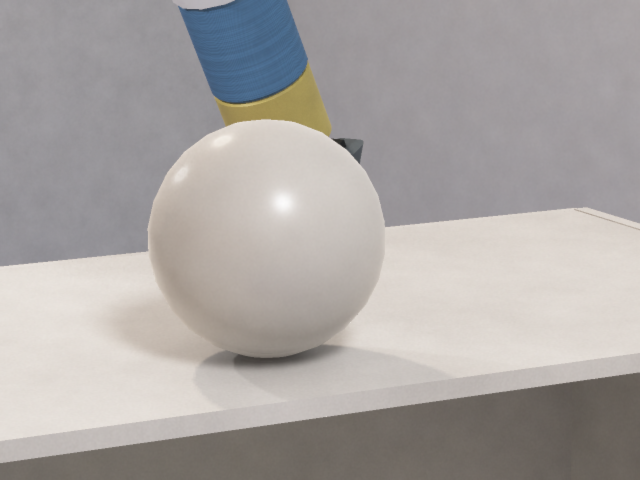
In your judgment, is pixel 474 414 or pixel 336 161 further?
pixel 474 414

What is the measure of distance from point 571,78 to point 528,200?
0.837 feet

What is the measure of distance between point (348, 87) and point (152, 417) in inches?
143.67

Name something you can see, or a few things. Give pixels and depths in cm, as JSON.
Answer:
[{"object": "ball", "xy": [266, 238], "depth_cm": 55.5}]

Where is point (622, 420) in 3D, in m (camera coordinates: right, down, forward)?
(0.114, 0.068, 0.787)

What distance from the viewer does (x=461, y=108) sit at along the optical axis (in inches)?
152.95

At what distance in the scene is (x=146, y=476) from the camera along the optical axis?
74.7 centimetres

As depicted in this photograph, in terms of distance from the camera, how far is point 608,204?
3594 millimetres

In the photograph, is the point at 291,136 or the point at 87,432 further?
the point at 291,136

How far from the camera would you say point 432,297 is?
0.662 metres

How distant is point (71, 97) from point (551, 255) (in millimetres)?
3390

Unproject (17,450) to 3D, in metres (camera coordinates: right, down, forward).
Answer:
(-0.075, 0.052, 0.517)

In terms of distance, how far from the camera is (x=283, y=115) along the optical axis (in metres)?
1.326

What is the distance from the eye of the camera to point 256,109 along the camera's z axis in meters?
1.322

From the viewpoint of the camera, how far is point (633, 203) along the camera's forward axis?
11.626 ft

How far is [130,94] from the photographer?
4.130m

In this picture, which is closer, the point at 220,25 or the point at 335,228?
the point at 335,228

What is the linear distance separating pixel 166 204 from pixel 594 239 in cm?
22.6
